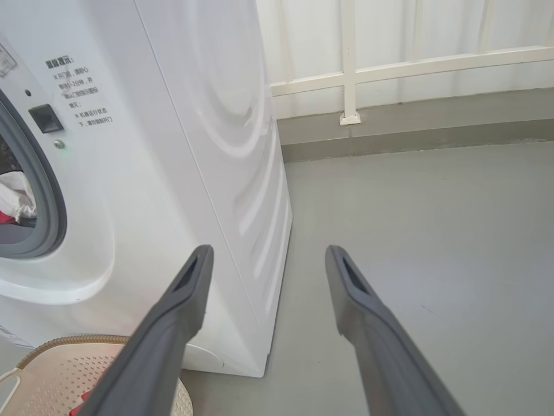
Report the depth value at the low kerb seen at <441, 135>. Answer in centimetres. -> Approximately 99.3 centimetres.
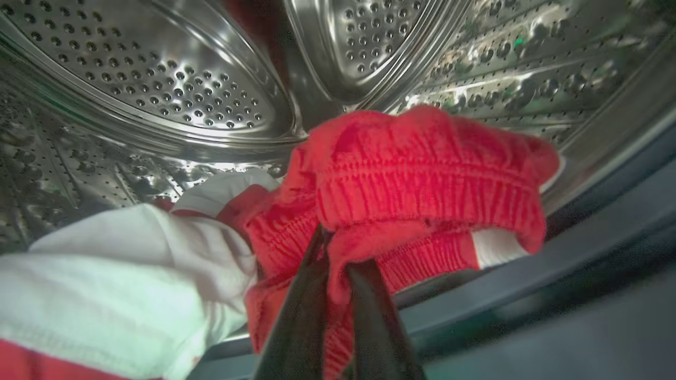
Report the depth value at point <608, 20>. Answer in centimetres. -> Approximately 16.8 centimetres.
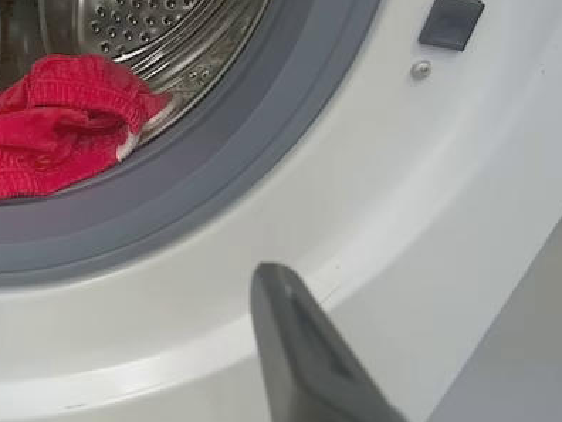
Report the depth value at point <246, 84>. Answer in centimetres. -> Approximately 32.9 centimetres.
